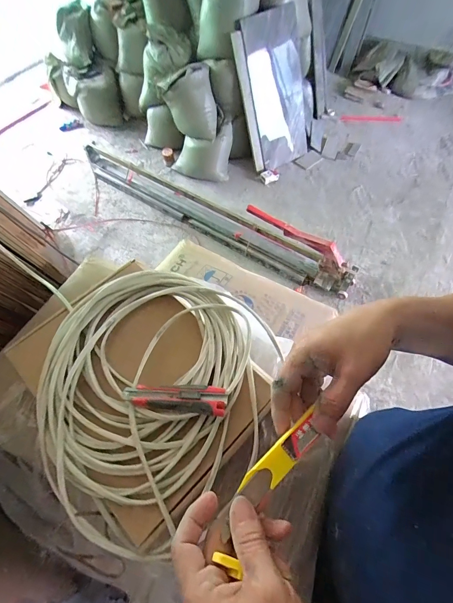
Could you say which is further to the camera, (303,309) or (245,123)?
(245,123)

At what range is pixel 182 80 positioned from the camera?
1.616 m

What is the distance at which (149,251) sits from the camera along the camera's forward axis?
1.790m

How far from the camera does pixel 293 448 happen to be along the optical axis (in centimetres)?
28.7

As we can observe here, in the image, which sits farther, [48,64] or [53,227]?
[48,64]

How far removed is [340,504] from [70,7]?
2872 millimetres

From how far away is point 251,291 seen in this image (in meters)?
1.076

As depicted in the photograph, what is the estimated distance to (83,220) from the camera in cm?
187.3

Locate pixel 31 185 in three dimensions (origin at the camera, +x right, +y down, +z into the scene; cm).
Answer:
(-119.6, -71.2, 195.1)

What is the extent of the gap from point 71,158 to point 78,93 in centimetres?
48.6

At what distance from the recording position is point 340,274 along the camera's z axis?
61.26 inches

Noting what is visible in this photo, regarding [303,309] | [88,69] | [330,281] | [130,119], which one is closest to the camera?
[303,309]

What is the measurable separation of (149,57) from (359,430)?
2.096 metres

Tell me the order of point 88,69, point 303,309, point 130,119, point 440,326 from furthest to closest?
point 130,119
point 88,69
point 303,309
point 440,326

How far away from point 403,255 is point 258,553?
184.3 centimetres

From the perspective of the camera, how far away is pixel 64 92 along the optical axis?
7.278 feet

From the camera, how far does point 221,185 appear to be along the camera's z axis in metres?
1.988

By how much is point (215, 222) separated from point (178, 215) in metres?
0.222

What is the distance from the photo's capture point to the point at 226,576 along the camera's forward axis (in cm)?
23.3

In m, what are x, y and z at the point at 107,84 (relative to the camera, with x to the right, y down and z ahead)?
(-0.792, -1.440, 2.103)

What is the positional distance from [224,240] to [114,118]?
1.280 meters

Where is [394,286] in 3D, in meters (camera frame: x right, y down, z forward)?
(0.881, -0.077, 1.666)

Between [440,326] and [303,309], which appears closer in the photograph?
[440,326]
